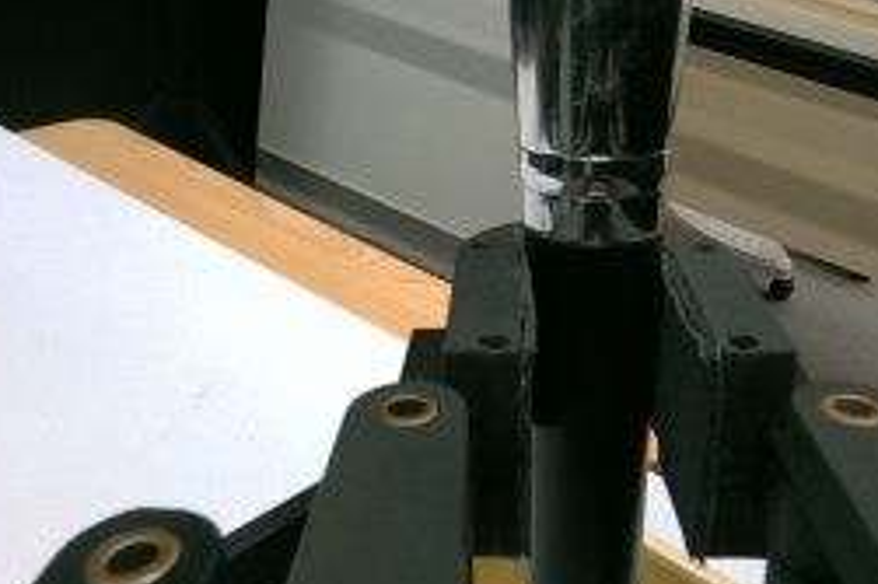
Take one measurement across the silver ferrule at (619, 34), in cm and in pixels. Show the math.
Real size ≈ 1.7 cm
Edges: (512, 34), (683, 34)
Size in pixels = 683 - 512 = 171 px
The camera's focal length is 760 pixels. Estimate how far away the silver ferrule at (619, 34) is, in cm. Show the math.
Depth = focal length * real size / size in pixels = 760 * 1.7 / 171 = 7.6 cm
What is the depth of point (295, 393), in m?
0.356
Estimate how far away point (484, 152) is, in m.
1.578
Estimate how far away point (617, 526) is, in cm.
9.0
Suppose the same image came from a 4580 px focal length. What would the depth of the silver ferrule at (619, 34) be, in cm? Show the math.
Depth = focal length * real size / size in pixels = 4580 * 1.7 / 171 = 45.5 cm
